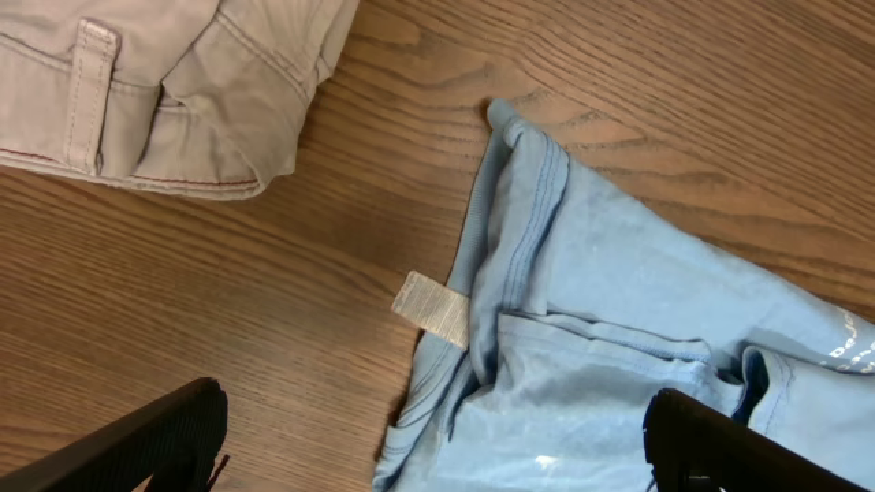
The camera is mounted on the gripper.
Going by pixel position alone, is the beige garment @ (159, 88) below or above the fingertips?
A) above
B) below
A
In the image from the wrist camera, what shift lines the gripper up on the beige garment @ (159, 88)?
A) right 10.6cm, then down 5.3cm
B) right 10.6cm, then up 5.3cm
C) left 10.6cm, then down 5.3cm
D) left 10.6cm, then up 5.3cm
D
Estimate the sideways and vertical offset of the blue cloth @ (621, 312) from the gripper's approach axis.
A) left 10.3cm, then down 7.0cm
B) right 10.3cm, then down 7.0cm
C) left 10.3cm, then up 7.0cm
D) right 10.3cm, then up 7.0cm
B
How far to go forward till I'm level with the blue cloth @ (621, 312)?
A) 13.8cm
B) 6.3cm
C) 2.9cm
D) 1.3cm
A
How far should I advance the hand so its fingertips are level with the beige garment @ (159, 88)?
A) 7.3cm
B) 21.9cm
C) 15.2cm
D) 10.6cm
D
